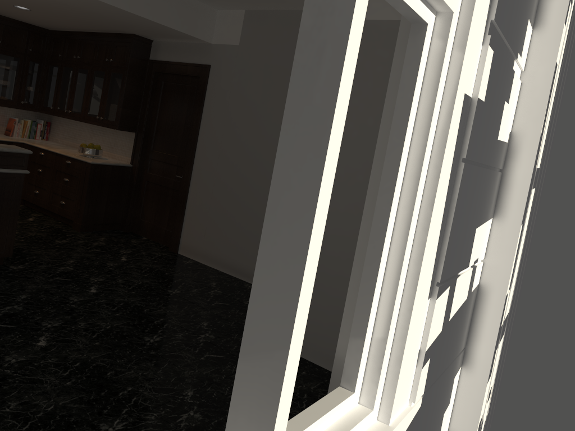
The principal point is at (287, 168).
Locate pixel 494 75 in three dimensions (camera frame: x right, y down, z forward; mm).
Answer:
(927, -418, 2221)

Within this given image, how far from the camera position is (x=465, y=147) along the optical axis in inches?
81.3

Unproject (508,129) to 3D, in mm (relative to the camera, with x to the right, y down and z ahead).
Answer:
(1240, -221, 2781)

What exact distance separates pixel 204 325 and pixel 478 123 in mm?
2846

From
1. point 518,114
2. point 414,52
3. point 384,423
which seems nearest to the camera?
point 414,52

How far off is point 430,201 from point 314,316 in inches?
84.0

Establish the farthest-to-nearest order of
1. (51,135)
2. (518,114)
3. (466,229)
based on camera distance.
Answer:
(51,135), (518,114), (466,229)

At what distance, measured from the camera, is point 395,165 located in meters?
1.85

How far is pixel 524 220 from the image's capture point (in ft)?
9.61

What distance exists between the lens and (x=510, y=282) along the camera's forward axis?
9.46 ft

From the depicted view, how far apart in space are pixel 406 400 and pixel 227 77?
4.40m

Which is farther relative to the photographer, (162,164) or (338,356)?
(162,164)

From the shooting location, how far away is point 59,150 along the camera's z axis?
6.79m

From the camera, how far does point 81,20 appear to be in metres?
6.06

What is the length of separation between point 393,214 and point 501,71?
97cm

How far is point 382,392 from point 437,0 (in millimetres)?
1500

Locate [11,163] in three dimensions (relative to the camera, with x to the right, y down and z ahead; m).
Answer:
(-2.46, -0.05, 4.42)

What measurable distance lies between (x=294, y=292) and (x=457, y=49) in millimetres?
1161

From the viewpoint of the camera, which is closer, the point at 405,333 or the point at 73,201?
the point at 405,333

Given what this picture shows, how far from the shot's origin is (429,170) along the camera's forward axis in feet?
6.26

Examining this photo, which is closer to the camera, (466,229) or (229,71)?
(466,229)

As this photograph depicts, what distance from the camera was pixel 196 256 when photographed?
5.92 metres

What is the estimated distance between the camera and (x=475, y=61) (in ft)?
6.59
